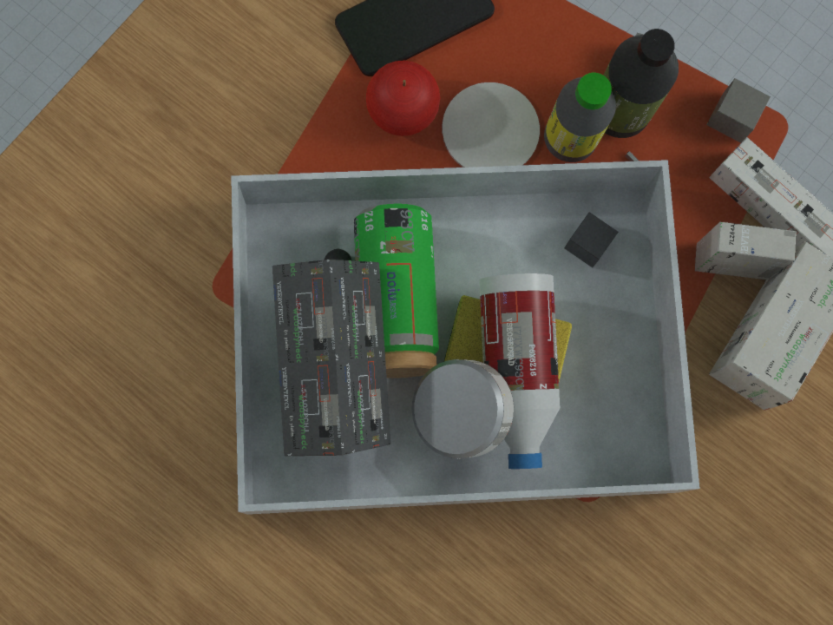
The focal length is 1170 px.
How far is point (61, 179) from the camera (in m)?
1.133
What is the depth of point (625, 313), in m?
1.125
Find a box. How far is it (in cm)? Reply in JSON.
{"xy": [331, 357], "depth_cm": 96.7}
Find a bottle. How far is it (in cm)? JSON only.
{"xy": [523, 356], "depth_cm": 102.5}
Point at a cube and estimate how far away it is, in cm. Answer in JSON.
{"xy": [738, 110], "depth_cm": 113.2}
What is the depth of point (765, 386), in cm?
105.2
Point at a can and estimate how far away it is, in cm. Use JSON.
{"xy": [462, 409], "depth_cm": 100.3}
